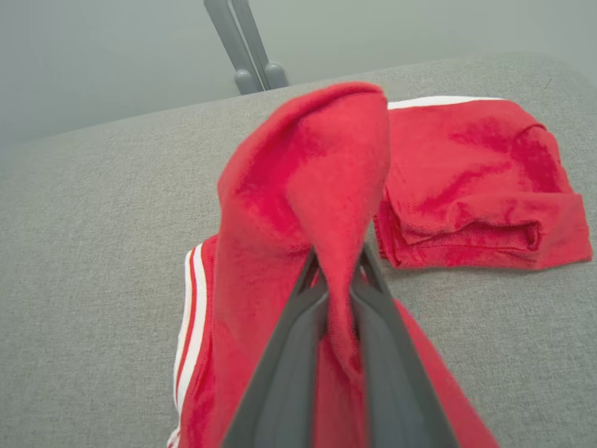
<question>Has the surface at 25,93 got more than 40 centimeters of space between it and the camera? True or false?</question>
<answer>true</answer>
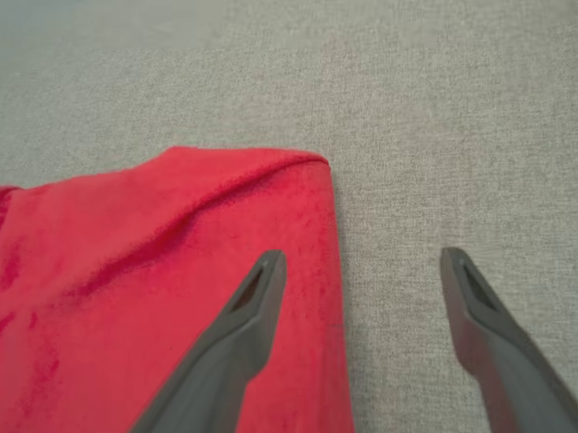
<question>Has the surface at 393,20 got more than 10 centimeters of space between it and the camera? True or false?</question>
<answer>true</answer>
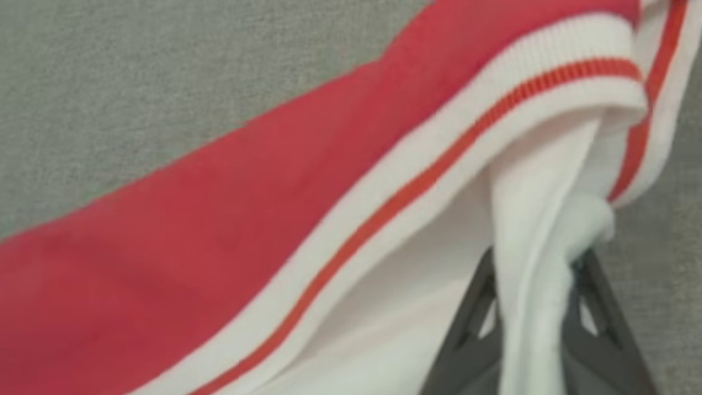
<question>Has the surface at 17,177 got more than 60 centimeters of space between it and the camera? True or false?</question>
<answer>false</answer>
